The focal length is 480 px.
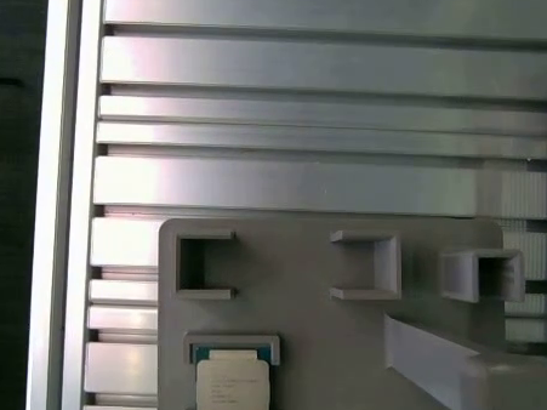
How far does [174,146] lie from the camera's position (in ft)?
1.031

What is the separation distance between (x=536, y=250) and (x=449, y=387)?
6.08 inches

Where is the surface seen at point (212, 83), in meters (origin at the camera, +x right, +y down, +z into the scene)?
(-0.040, -0.079, 0.317)

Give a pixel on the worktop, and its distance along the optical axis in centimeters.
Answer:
(331, 68), 32.1 centimeters

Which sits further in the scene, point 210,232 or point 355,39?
point 355,39

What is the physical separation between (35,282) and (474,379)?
26.0 cm

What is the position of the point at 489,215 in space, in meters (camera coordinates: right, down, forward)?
(0.140, 0.007, 0.314)

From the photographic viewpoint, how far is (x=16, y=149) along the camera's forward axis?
1.159 meters

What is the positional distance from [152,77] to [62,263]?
135 millimetres

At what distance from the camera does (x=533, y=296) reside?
0.310m

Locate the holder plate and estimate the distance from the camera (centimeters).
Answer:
(331, 354), 29.4 centimeters

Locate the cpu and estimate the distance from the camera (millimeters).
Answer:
(231,393), 275 millimeters

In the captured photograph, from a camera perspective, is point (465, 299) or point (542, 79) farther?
point (542, 79)

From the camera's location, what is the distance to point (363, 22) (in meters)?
0.325

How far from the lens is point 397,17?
0.326m

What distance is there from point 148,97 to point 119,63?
0.029 metres

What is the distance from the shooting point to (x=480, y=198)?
1.034 ft

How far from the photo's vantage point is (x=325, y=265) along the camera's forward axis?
0.987ft

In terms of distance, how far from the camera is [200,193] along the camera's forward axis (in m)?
0.309

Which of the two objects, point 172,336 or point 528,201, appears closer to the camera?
point 172,336
